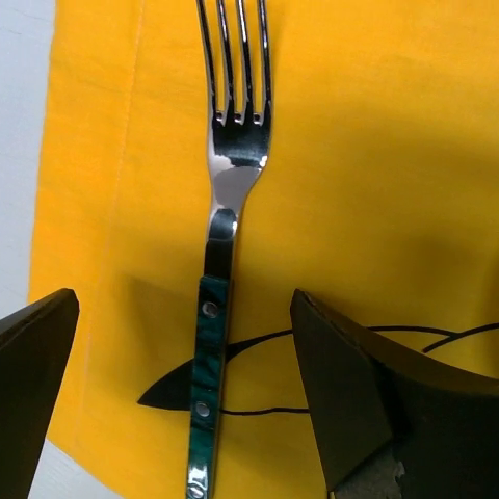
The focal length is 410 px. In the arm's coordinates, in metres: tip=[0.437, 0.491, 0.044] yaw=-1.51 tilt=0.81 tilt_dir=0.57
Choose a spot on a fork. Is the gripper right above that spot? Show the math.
Fork: at (238, 132)
Where the gripper would land: (197, 293)
Gap right in the picture ≈ 0.015 m
Gap up in the picture ≈ 0.060 m
Picture right, in the arm's axes = (cos(yaw), sin(yaw)) = (cos(-1.51), sin(-1.51)) = (0.061, -0.998)
Picture up, in the arm's axes = (-sin(yaw), cos(yaw)) = (0.998, 0.061)
Move = gap right × picture right + gap up × picture up = 0.015 × (0.061, -0.998) + 0.060 × (0.998, 0.061) = (0.061, -0.011) m
Goal = tip + move = (0.437, 0.491) + (0.061, -0.011) = (0.498, 0.480) m
Length of the move = √(0.061² + (-0.011)²) = 0.062 m
Lined up (within 0.02 m)? 0.062 ≥ 0.02, so no
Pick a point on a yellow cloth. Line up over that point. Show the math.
Yellow cloth: at (391, 202)
Where the gripper would land: (197, 293)
Gap right in the picture ≈ 0.065 m
Gap up in the picture ≈ 0.037 m
Picture right, in the arm's axes = (cos(yaw), sin(yaw)) = (cos(-1.51), sin(-1.51)) = (0.061, -0.998)
Picture up, in the arm's axes = (-sin(yaw), cos(yaw)) = (0.998, 0.061)
Move = gap right × picture right + gap up × picture up = 0.065 × (0.061, -0.998) + 0.037 × (0.998, 0.061) = (0.041, -0.063) m
Goal = tip + move = (0.437, 0.491) + (0.041, -0.063) = (0.478, 0.428) m
Length of the move = √(0.041² + (-0.063)²) = 0.075 m
Lined up before moving (within 0.02 m)? 0.075 ≥ 0.02, so no
